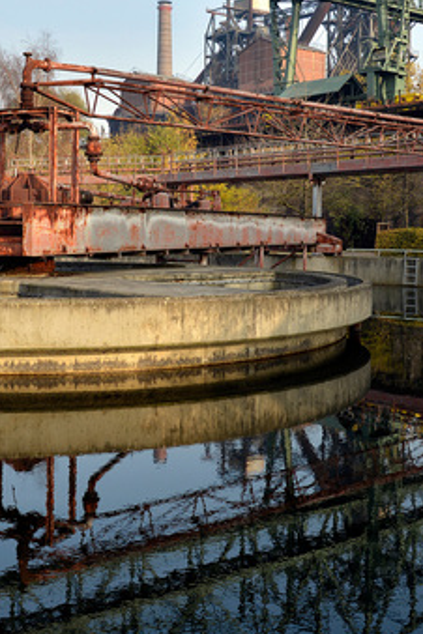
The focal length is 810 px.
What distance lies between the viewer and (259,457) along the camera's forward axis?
10303 mm

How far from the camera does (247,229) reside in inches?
990

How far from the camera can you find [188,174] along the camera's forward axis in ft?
143

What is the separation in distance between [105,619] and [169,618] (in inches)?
18.2

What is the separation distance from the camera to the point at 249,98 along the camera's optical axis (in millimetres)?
23444

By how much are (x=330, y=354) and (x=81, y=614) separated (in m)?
12.4

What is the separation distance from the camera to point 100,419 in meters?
11.5

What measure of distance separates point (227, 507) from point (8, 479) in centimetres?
245

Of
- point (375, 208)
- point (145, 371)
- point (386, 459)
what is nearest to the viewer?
point (386, 459)

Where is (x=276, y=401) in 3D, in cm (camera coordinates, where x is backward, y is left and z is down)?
(-1321, -102, 133)

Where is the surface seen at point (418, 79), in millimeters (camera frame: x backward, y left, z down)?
(-75572, -19432, -22394)

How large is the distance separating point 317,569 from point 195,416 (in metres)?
5.18

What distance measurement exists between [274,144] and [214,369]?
44.0 meters

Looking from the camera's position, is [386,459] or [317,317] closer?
[386,459]

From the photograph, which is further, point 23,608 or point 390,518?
point 390,518

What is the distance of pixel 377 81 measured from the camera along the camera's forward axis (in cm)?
6104

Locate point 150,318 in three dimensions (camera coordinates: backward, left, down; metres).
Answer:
(-13.50, 1.02, 0.02)

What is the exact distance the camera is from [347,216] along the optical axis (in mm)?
47220

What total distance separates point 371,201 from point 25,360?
37806 mm

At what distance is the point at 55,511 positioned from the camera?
8.21 metres

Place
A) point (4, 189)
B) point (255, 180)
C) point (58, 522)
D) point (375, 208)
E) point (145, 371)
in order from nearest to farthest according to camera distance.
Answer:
point (58, 522)
point (145, 371)
point (4, 189)
point (255, 180)
point (375, 208)

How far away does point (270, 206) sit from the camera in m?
52.9
